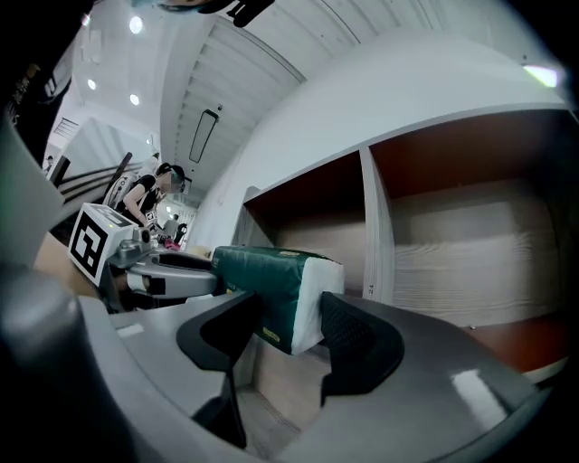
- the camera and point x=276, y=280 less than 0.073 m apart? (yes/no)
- no
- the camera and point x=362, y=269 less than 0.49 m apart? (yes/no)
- yes
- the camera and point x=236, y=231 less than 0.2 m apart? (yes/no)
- no
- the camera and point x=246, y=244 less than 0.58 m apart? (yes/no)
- yes
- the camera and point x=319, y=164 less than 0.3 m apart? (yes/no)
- yes
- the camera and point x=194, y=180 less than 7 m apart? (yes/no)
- yes
